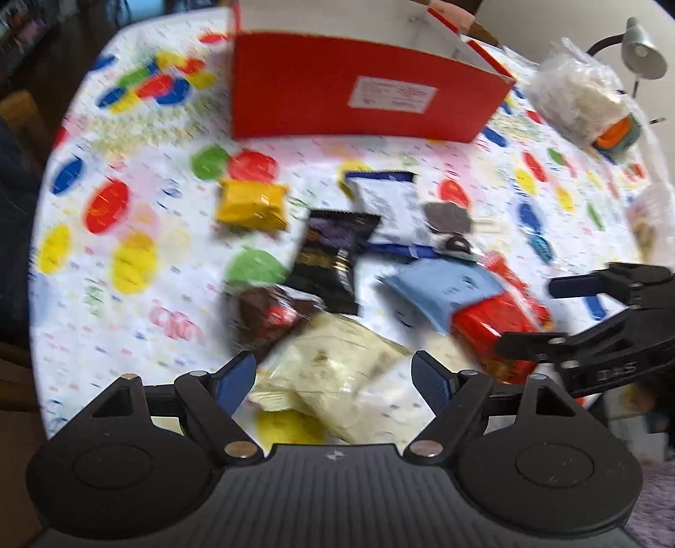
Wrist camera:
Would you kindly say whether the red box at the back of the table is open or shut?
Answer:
Open at the top
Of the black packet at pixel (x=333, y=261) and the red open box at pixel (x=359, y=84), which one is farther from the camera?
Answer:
The red open box.
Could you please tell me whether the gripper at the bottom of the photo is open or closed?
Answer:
The gripper is open.
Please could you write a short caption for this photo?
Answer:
Assorted wrapped snacks lie scattered on a colourful, balloon-patterned tablecloth in front of robot grippers.
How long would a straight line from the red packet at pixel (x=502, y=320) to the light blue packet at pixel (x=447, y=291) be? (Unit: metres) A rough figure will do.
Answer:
Approx. 0.05 m.
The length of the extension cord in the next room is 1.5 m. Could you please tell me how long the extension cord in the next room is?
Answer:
The extension cord in the next room is 1.5 m long.
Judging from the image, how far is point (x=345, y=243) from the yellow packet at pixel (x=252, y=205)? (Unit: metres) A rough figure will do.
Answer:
Approx. 0.07 m.
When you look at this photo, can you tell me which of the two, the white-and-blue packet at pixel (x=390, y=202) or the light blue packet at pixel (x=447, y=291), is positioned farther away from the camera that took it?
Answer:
The white-and-blue packet.
